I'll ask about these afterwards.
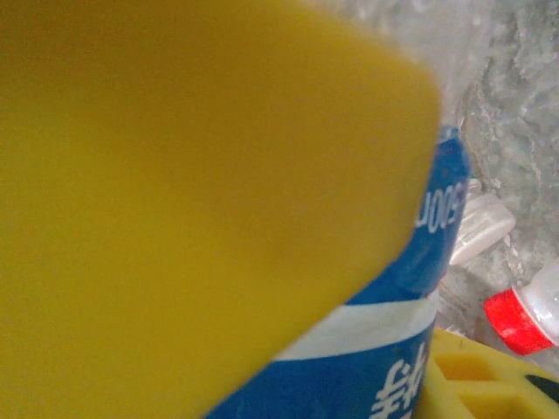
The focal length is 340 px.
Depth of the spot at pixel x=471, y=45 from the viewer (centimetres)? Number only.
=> 22.4
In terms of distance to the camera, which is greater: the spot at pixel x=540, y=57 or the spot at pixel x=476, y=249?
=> spot at pixel x=540, y=57
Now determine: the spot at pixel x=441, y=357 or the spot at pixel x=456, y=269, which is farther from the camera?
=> spot at pixel x=456, y=269
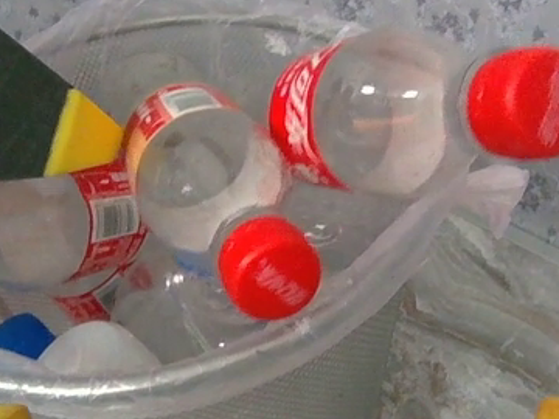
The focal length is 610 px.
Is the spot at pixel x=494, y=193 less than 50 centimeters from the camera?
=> Yes.
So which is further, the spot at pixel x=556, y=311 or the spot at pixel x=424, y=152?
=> spot at pixel x=556, y=311
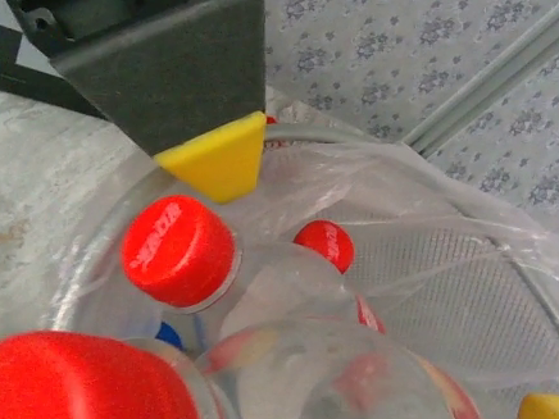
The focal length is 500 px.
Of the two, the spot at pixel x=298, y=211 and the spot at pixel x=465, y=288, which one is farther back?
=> spot at pixel x=465, y=288
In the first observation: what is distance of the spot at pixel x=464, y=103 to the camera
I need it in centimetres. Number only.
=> 22.2
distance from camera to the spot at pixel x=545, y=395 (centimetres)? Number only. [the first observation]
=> 5.6
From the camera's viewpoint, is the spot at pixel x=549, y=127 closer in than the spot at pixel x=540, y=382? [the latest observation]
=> No.
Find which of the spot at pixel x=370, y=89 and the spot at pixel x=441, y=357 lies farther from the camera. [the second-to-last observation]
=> spot at pixel x=441, y=357
